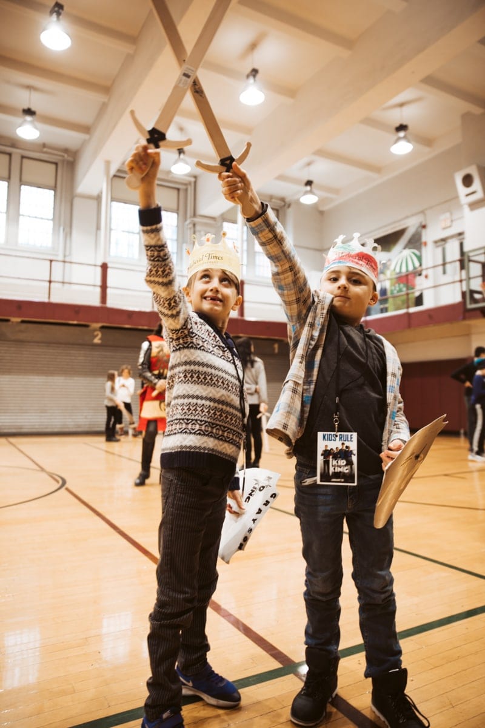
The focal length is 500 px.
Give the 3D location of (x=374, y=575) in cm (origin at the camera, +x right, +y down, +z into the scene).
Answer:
(41, 66, 154)

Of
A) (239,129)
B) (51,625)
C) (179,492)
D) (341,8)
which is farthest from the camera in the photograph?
(239,129)

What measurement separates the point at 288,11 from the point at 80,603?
995 cm

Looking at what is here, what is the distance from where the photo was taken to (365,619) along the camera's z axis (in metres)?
1.57

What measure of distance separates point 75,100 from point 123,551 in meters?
12.7

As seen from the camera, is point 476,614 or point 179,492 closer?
point 179,492

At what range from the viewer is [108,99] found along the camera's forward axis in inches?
466

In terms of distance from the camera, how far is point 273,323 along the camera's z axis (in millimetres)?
14211

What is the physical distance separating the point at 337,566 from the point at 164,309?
3.19 ft

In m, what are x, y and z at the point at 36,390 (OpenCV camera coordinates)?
(-5.62, 0.72, 13.55)

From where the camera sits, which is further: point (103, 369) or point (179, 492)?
point (103, 369)

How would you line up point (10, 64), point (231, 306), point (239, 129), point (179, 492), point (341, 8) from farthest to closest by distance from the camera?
1. point (239, 129)
2. point (10, 64)
3. point (341, 8)
4. point (231, 306)
5. point (179, 492)

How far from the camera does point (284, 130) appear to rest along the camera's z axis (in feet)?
38.5

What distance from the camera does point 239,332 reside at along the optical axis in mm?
13711

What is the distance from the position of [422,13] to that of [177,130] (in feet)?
22.3

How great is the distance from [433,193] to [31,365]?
1213cm

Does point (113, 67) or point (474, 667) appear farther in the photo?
point (113, 67)

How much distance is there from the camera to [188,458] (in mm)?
1498

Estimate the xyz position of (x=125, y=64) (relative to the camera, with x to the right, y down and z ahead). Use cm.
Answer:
(-250, -641, 1064)

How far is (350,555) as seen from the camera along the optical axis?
3.15 m

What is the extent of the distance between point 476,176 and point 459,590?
37.3 feet

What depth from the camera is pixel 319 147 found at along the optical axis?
11.5 metres

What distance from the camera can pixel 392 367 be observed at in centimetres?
169
